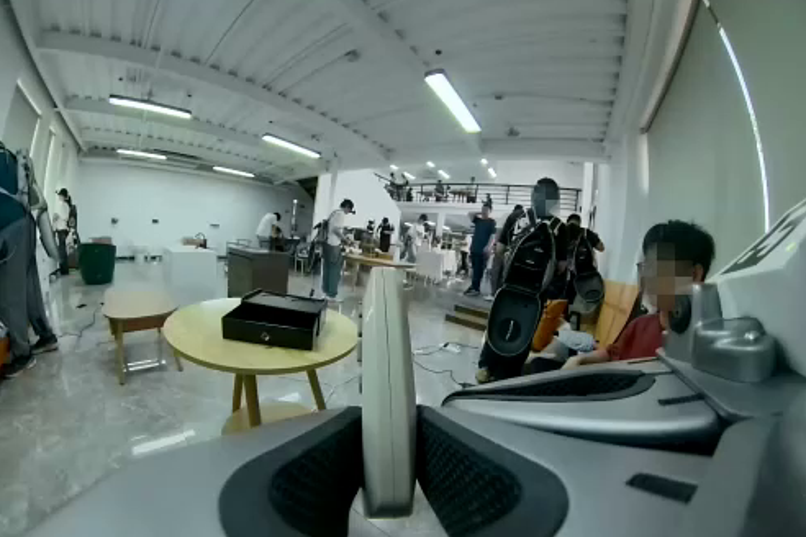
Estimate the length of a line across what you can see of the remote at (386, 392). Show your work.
Physical size ~ 2.3 cm
Opposite edges: (361, 393), (415, 392)
Size in pixels = sqrt((415 - 361)**2 + (393 - 392)**2) = 54 px
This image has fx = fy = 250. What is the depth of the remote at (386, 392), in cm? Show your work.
Distance = focal length * physical size / size in pixels = 250 * 2.3 / 54 = 10.6 cm
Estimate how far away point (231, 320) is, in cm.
58.5
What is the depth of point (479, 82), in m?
2.369
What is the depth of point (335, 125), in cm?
385.3
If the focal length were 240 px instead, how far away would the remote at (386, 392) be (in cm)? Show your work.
Distance = focal length * physical size / size in pixels = 240 * 2.3 / 54 = 10.2 cm
